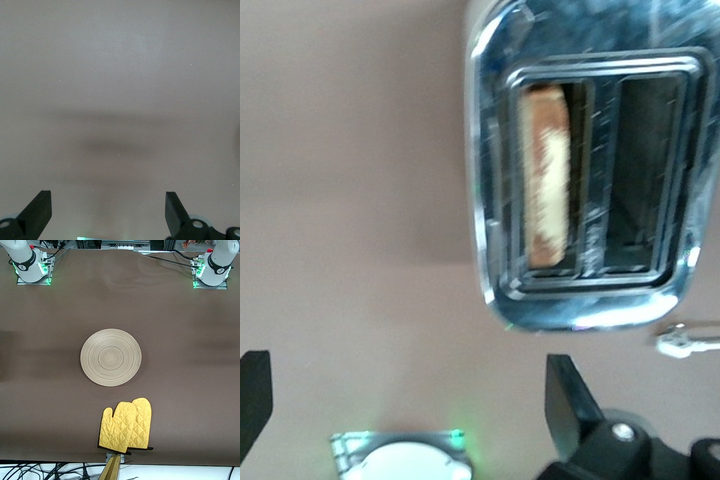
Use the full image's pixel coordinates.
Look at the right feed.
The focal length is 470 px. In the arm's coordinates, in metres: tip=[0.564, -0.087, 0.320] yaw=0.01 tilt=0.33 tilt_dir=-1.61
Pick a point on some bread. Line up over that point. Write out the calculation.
Bread: pixel (543, 175)
Spot straight below the gripper: (433, 113)
Gap right in the image ≈ 0.064 m
Gap up in the image ≈ 0.025 m (measured in the arm's xy plane; from this camera angle, the point appears below the landing spot)
Image right, in the arm's axes = (cos(yaw), sin(yaw)) = (cos(0.01), sin(0.01)) = (1.000, 0.010)
Image up, in the arm's axes = (-sin(yaw), cos(yaw)) = (-0.010, 1.000)
Move = gap right × image right + gap up × image up = 0.064 × (1.000, 0.010) + 0.025 × (-0.010, 1.000) = (0.064, 0.026) m
Target = tip + move = (0.564, -0.087) + (0.064, 0.026) = (0.628, -0.061) m
Distance to move = √(0.064² + 0.026²) = 0.069 m
Already lined up (within 0.02 m)? 0.069 ≥ 0.02, so no
